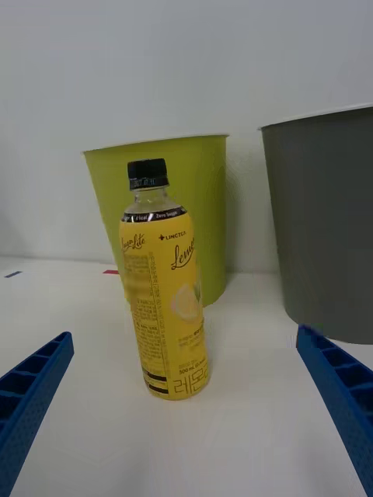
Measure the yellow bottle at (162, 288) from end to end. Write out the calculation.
Physical span ~ 20.4 cm
Edges: (146, 160), (177, 398)
Span in pixels = sqrt((177 - 146)**2 + (398 - 160)**2) = 240 px
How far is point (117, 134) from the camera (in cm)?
54.7
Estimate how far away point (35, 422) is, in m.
0.106
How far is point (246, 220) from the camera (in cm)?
51.2
